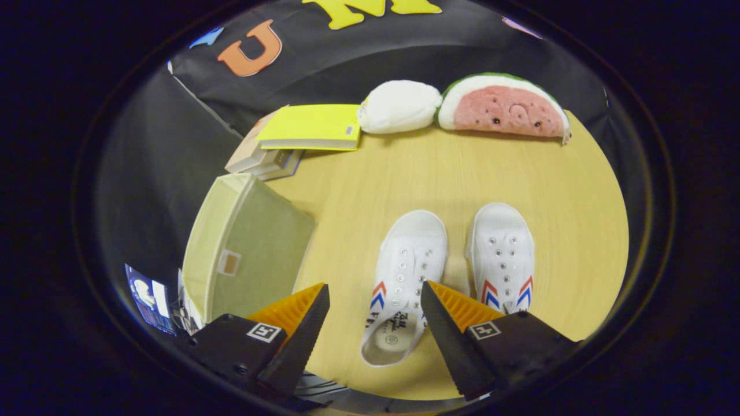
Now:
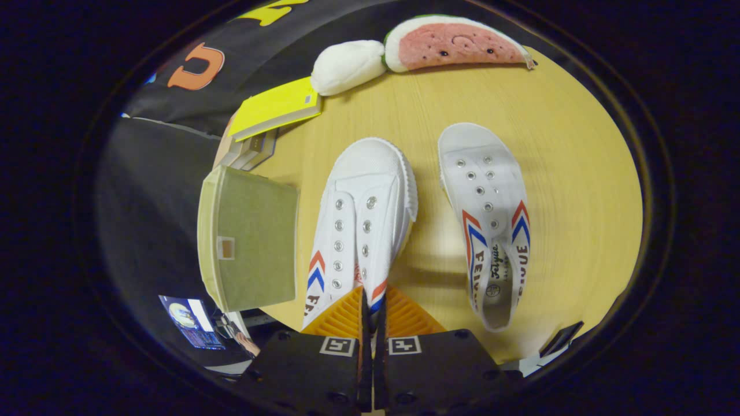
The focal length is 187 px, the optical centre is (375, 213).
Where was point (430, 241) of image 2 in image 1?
hidden
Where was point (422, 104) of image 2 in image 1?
[461, 169]
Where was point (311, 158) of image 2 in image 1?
[338, 193]
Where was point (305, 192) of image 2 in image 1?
[323, 227]
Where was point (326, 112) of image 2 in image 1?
[362, 149]
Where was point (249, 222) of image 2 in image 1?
[261, 244]
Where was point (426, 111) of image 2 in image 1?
[464, 178]
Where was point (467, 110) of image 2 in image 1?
[499, 184]
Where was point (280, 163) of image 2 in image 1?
[301, 188]
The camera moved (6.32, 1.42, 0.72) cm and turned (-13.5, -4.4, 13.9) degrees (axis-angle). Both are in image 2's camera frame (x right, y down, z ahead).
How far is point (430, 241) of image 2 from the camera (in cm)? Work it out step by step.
In image 1: hidden, so can't triangulate
Depth by eye ~ 21.4 cm
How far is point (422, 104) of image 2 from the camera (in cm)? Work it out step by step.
In image 1: (461, 169)
Lens distortion: too large to triangulate
Depth by eye ~ 24.9 cm
